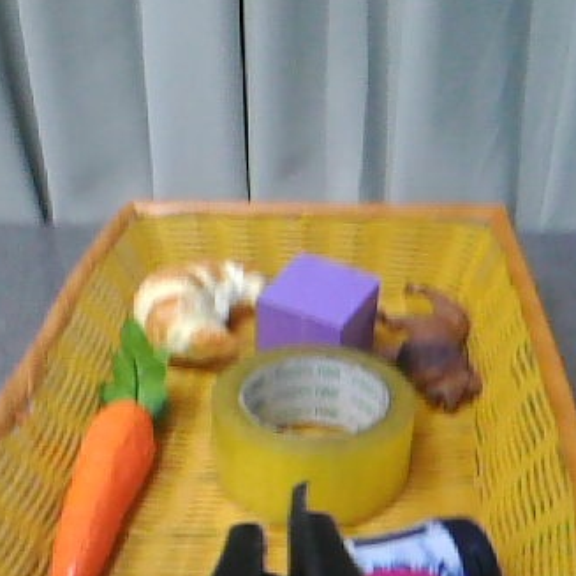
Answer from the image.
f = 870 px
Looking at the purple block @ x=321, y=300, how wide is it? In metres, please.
Roughly 0.074 metres

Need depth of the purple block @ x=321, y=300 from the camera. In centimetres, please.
Roughly 53.3 centimetres

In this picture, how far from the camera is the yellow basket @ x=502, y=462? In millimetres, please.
Roughly 465 millimetres

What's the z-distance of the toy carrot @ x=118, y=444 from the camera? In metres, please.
Roughly 0.463 metres

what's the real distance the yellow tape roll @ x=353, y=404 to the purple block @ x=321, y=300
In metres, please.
Roughly 0.070 metres

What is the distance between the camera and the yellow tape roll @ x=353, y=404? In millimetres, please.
Roughly 506 millimetres

